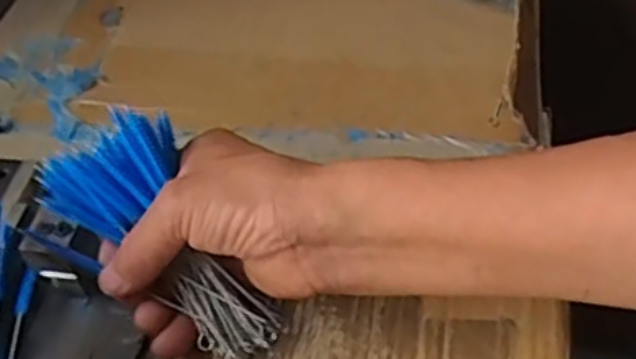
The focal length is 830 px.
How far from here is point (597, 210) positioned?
32.9 centimetres

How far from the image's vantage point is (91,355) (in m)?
0.425

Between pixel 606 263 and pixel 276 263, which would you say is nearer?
pixel 606 263

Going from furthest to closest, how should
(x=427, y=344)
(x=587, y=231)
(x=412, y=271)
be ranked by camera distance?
1. (x=427, y=344)
2. (x=412, y=271)
3. (x=587, y=231)

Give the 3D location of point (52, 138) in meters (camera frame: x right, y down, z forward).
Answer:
(-0.174, -0.027, 0.551)

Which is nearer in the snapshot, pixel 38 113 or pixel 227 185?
pixel 227 185

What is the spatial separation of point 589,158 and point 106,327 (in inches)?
10.09

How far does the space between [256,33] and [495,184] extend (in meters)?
0.304

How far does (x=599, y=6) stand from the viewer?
2.797ft

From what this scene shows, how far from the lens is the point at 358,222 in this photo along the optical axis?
360 millimetres

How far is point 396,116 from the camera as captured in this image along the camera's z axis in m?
0.530

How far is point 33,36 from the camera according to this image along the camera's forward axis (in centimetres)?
64.5

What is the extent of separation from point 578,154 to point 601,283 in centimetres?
5.6

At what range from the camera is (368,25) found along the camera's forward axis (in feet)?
1.951

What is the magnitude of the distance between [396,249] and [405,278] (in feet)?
0.056

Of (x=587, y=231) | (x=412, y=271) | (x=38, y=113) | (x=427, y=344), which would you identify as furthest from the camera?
(x=38, y=113)

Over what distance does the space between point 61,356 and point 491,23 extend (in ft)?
1.181

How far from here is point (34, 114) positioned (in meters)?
0.568

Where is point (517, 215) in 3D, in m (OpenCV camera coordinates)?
(0.083, 0.015, 0.343)

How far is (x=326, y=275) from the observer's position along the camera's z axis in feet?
1.236

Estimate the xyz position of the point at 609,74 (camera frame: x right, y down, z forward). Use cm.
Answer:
(33.1, -12.0, 93.4)

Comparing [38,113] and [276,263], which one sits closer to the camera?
[276,263]

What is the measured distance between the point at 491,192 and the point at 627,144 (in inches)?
2.30
